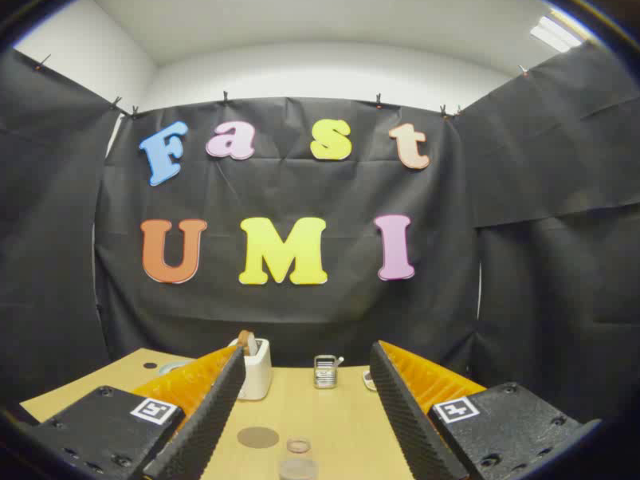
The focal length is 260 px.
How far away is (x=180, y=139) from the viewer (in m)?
1.111

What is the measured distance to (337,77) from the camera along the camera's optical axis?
1.335m

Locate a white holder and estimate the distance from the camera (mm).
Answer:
(257, 368), 594 mm

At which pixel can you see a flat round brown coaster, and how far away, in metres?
[258,436], 0.421 metres

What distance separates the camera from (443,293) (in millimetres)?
991

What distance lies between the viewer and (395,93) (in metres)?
1.303

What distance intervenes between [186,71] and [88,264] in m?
1.712

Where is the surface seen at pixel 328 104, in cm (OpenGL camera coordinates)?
(5.4, 80.8, -118.5)

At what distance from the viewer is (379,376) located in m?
0.123

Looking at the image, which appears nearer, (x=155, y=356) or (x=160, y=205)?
(x=155, y=356)

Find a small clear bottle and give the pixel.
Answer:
(298, 466)

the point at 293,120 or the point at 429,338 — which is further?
the point at 293,120

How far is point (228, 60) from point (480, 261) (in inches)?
86.19

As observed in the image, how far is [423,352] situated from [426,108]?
1.474 m

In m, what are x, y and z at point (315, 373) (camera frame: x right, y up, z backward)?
(-0.010, -0.466, -0.701)

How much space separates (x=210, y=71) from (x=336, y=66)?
88.8cm

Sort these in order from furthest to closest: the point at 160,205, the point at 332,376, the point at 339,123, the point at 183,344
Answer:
1. the point at 339,123
2. the point at 160,205
3. the point at 183,344
4. the point at 332,376

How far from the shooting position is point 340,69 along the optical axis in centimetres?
136.4

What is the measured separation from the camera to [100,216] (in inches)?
37.49

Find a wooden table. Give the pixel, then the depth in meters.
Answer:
[348,429], 0.465 meters

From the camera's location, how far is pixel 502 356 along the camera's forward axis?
771 millimetres
